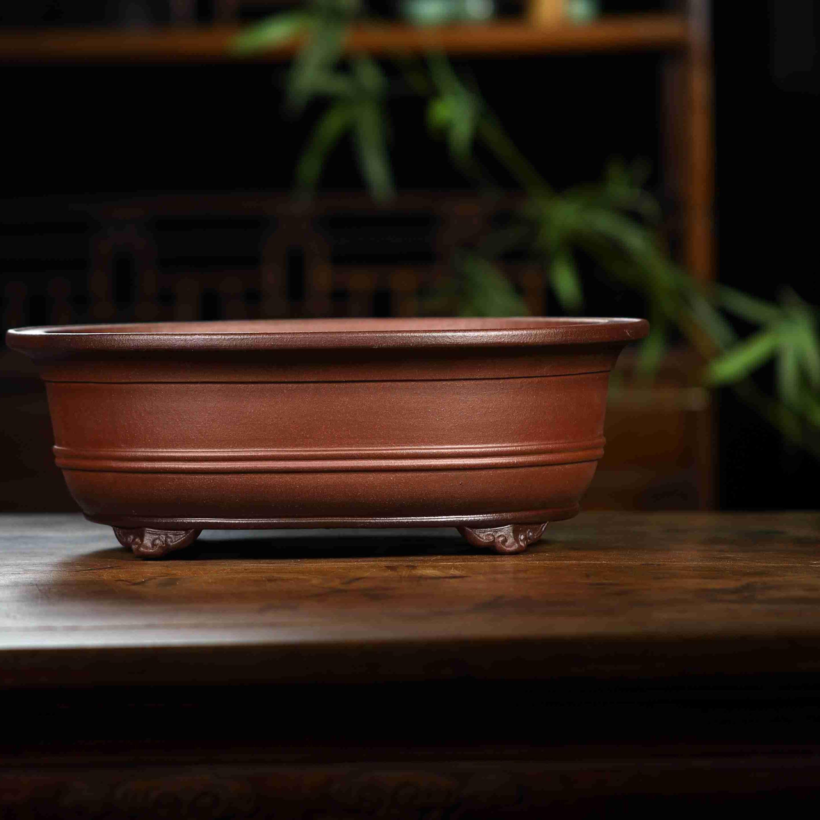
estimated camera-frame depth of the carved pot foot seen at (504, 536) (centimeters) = 106
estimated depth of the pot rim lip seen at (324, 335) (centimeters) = 101
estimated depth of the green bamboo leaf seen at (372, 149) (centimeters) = 186
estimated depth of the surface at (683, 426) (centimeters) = 213
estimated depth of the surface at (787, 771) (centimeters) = 89
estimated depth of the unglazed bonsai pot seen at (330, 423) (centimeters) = 103
